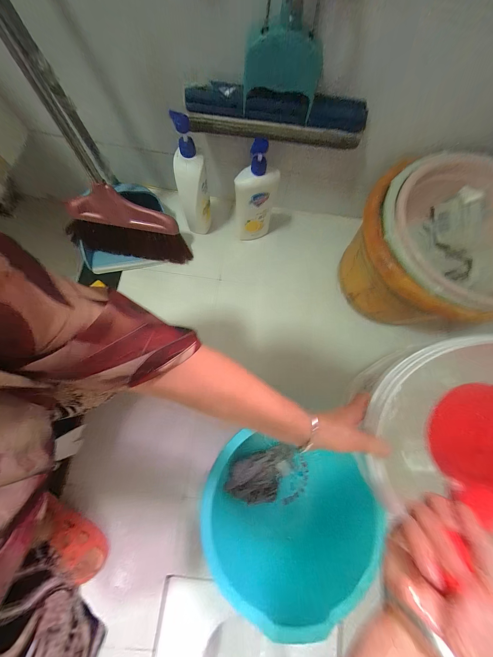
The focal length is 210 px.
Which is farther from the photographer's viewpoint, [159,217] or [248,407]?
[159,217]

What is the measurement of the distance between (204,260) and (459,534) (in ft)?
2.295

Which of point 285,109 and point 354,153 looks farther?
point 354,153

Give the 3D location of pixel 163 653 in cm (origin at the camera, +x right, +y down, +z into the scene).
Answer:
(-17.8, 69.9, 44.6)

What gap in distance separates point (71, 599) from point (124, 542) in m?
0.292

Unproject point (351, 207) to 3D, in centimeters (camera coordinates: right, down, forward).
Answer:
(35.1, -40.6, 69.5)

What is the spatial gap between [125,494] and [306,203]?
1.009 metres

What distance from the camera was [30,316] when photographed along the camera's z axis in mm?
155

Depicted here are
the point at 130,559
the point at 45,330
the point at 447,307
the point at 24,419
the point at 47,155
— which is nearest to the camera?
the point at 45,330

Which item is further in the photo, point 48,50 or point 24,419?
point 48,50

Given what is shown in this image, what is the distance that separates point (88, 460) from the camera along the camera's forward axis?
53.9 cm

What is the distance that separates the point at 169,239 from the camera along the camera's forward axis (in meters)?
0.605

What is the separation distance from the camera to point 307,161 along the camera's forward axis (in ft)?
1.781

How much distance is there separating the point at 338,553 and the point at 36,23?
120.7 cm

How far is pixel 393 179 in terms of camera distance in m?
0.450

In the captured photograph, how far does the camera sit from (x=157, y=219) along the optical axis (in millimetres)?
561

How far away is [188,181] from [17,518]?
2.085 feet

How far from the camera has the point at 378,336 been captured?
610 mm

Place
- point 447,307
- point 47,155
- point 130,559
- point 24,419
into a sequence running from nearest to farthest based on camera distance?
point 24,419
point 447,307
point 130,559
point 47,155

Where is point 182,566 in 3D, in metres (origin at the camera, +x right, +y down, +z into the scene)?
(-0.153, 0.570, 0.496)

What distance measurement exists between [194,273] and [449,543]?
0.678 m

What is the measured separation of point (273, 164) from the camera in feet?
1.808

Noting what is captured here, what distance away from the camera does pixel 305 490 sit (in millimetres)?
525
